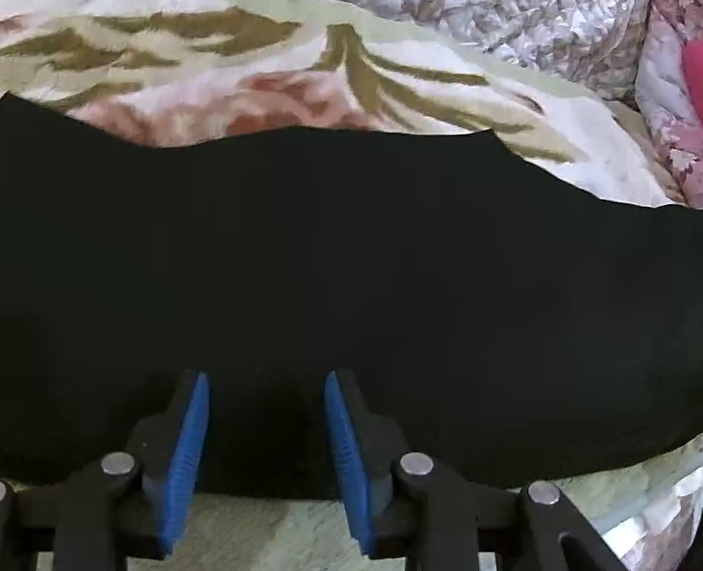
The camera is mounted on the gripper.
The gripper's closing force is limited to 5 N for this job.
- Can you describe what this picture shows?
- A gripper with two blue-padded fingers is in front of a large piece of black fabric lying on a floral blanket, with more patterned bedding behind it.
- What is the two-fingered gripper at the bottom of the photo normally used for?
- Grasping and holding objects
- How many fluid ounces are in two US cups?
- Two US cups are 16 US fluid ounces.
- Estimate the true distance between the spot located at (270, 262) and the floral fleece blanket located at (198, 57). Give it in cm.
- Around 19.7 centimetres.
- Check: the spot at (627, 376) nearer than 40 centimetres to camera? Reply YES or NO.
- YES.
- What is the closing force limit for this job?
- The closing force limit is 5 N.
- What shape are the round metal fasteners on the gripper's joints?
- They are flat, round discs.
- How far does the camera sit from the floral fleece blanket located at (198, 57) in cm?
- Around 26.7 centimetres.
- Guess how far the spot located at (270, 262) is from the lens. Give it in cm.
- Around 17.0 centimetres.
